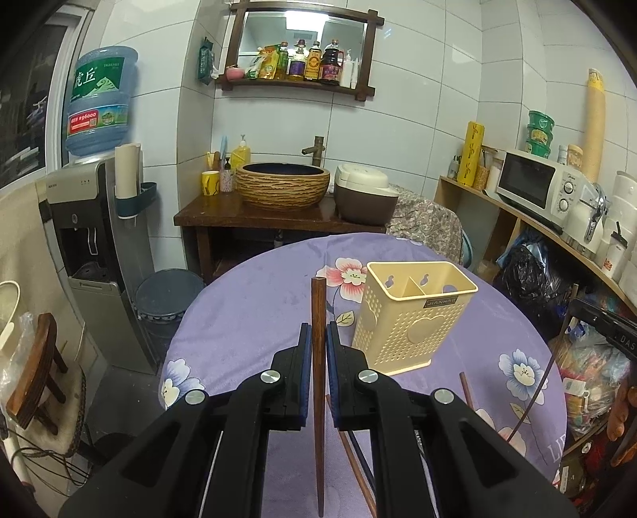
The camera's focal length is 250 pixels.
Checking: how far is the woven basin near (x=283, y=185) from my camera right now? That's 794 millimeters.
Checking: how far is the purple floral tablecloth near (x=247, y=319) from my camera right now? That's 388 millimeters.
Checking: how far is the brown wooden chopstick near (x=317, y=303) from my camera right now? That's 114 millimeters.
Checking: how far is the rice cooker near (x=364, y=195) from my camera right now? That's 780 millimeters.
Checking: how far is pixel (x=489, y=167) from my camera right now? That's 967 millimeters.
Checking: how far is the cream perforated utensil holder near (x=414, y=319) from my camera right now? That's 260 millimeters.
